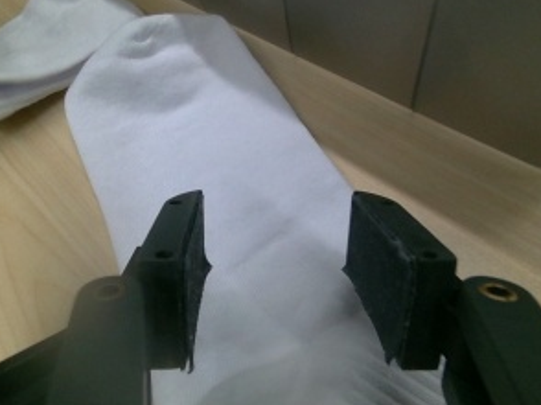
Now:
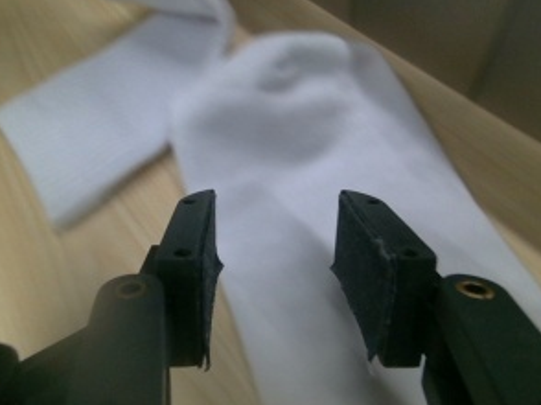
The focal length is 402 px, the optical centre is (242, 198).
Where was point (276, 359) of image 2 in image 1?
hidden
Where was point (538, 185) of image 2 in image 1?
[340, 107]
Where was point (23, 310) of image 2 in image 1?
out of view
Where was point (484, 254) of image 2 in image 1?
[298, 164]
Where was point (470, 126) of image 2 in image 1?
[293, 73]
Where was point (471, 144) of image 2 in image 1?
[293, 86]
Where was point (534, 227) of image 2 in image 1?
[335, 138]
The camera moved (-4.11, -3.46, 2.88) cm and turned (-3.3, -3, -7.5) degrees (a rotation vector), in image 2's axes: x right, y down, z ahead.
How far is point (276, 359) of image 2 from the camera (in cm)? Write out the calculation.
Match in image 1: hidden, so can't triangulate
Depth by eye ≈ 11.4 cm
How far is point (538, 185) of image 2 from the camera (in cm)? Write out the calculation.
Match in image 1: (340, 107)
Lens distortion: small
Corrected for the turn = (340, 107) rotated by (3.3, 3, 7.5) degrees = (377, 96)
Parallax in x = 377 - 538 = -161 px
Pixels from centre = 377 - 242 = 135 px
Depth = (focal length · move right - pixels from centre · move ahead) / parallax = (402 · (-4.11) - 135 · 2.88) / (-161) = (-1652.22 - 388.8) / (-161) = -2041.02 / (-161) = 12.7 cm
